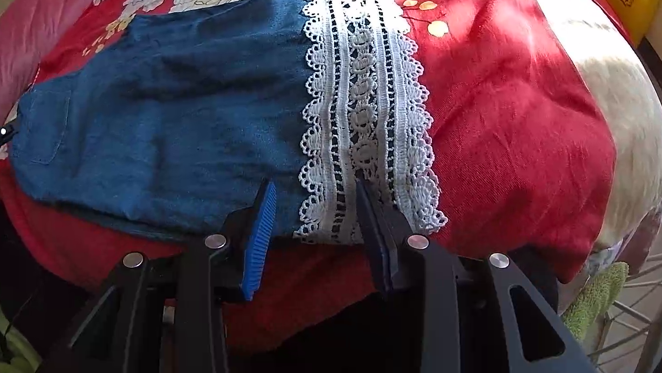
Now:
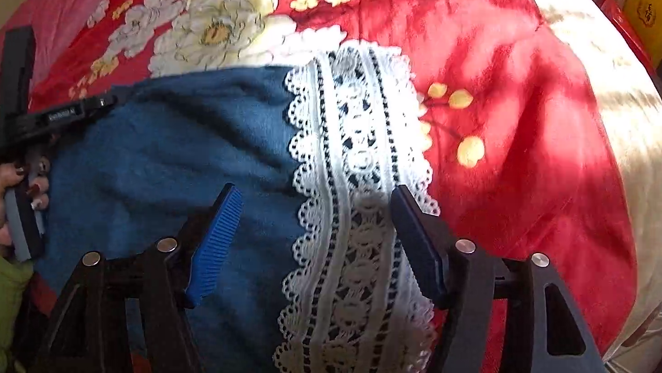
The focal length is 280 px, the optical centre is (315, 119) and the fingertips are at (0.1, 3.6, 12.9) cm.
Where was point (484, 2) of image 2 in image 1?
out of view
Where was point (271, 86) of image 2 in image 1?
out of view
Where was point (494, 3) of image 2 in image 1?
out of view
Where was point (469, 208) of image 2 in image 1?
[441, 58]
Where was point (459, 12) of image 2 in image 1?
out of view
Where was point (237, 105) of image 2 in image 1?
[260, 11]
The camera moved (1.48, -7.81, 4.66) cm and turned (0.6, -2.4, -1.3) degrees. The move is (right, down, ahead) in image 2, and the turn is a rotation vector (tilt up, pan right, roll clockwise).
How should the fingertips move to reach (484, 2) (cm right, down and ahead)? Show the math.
Match in image 1: out of view, so can't triangulate
Depth by eye ~ 19.5 cm
Right of the camera ~ 14.7 cm
Down from the camera ~ -10.2 cm
Offset = (right, down, depth) - fingertips = (14.7, -10.2, 19.5) - (0.1, 3.6, 12.9) = (14.6, -13.8, 6.6) cm
Would closing now pinch that exact spot? no
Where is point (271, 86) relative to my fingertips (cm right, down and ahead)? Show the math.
Match in image 1: out of view, so can't triangulate
Depth by eye ~ 17.6 cm
Right of the camera = (x - centre x) * depth / focal length = (271 - 315) * 17.6 / 280 = -2.8 cm
Down from the camera = (y - centre y) * depth / focal length = (86 - 119) * 17.6 / 280 = -2.1 cm
Offset = (right, down, depth) - fingertips = (-2.8, -2.1, 17.6) - (0.1, 3.6, 12.9) = (-2.9, -5.7, 4.7) cm
Would closing now pinch that exact spot? no
